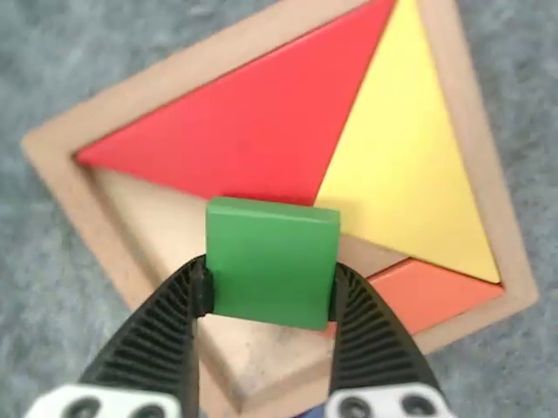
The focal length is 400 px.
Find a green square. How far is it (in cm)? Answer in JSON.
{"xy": [272, 252], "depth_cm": 10.9}
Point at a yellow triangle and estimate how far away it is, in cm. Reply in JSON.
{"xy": [396, 182], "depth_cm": 11.9}
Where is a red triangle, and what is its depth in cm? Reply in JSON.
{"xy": [255, 134], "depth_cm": 11.1}
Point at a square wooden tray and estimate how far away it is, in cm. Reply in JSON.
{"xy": [260, 369], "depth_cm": 14.3}
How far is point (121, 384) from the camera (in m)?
0.078
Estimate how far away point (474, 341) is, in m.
0.148
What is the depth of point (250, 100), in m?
0.109
